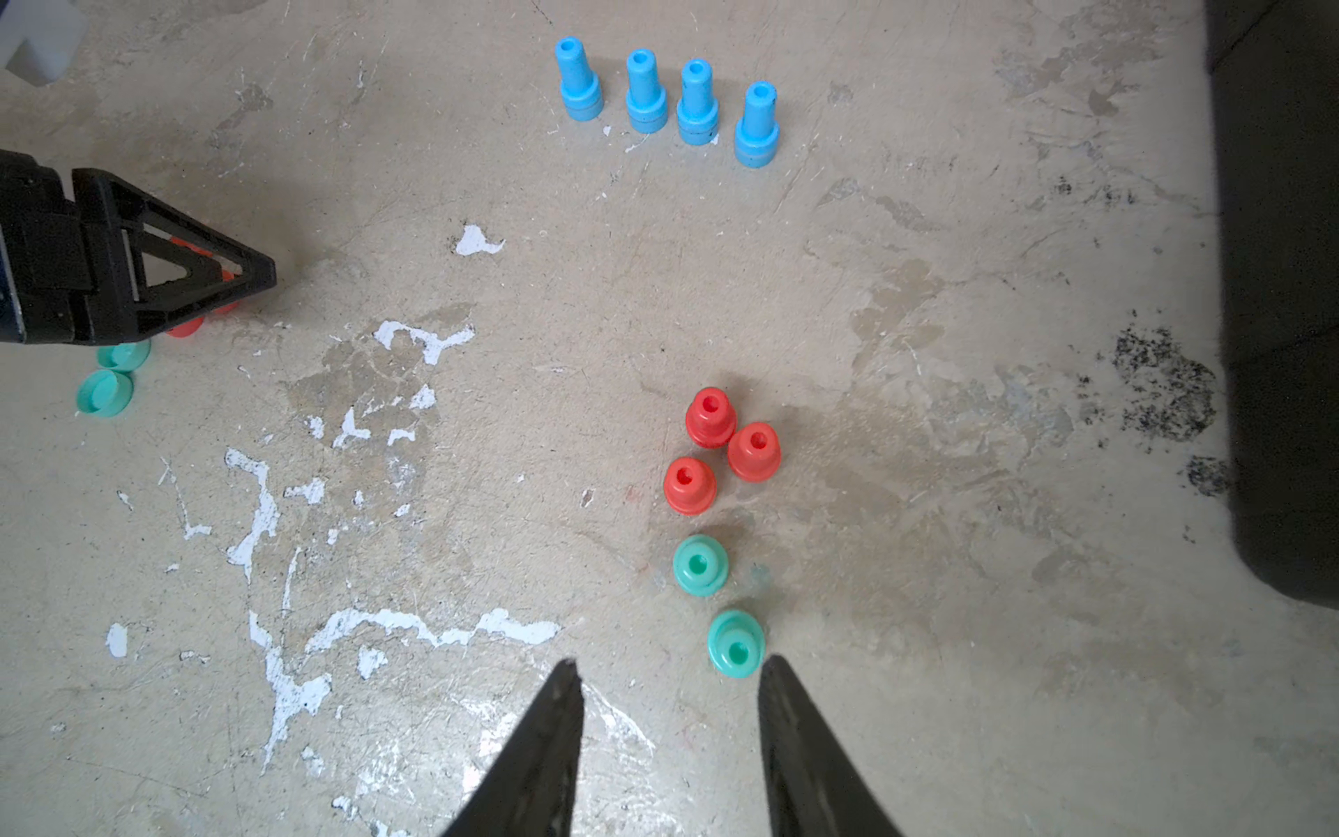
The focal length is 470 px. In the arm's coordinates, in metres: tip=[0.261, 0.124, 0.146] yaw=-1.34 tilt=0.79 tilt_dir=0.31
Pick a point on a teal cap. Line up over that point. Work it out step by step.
Teal cap: at (736, 646)
Where the gripper would land: (693, 630)
Gap right in the picture ≈ 0.019 m
Gap up in the picture ≈ -0.003 m
Picture right, in the arm's axes = (cos(yaw), sin(yaw)) = (cos(-1.34), sin(-1.34)) = (0.229, -0.973)
Picture up, in the arm's axes = (-sin(yaw), cos(yaw)) = (0.973, 0.229)
Move = gap right × picture right + gap up × picture up = 0.019 × (0.229, -0.973) + (-0.003) × (0.973, 0.229) = (0.001, -0.019) m
Goal = tip + move = (0.261, 0.124) + (0.001, -0.019) = (0.262, 0.105) m
Distance to move = √(0.001² + (-0.019)²) = 0.019 m
Lined up before moving (within 0.02 m)? 0.019 < 0.02, so yes
